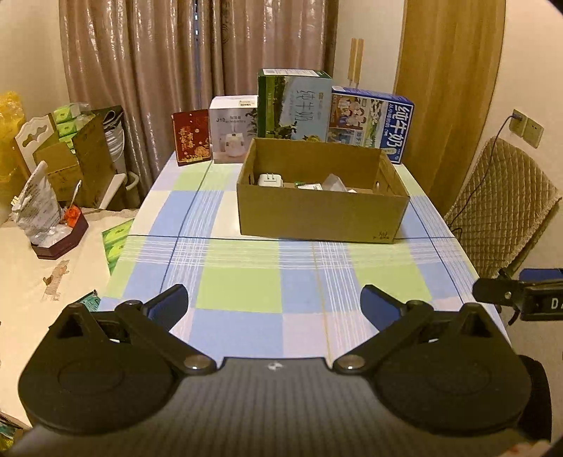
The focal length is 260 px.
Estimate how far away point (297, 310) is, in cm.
42.2
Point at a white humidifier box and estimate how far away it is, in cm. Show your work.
Pixel: (232, 130)
Opposite edges: (209, 129), (256, 129)
Apparent size = 256 - 209 = 47 px
Physical size ≈ 13.3 cm
Distance = focal length × physical size / apparent size = 260 × 13.3 / 47 = 73.6 cm
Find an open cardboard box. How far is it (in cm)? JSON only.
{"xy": [317, 214], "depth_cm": 49.9}
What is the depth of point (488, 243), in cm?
77.0
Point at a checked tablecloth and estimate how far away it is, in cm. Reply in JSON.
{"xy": [239, 292], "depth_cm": 44.8}
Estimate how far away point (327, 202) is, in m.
0.477
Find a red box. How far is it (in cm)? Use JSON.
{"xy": [192, 137], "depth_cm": 71.6}
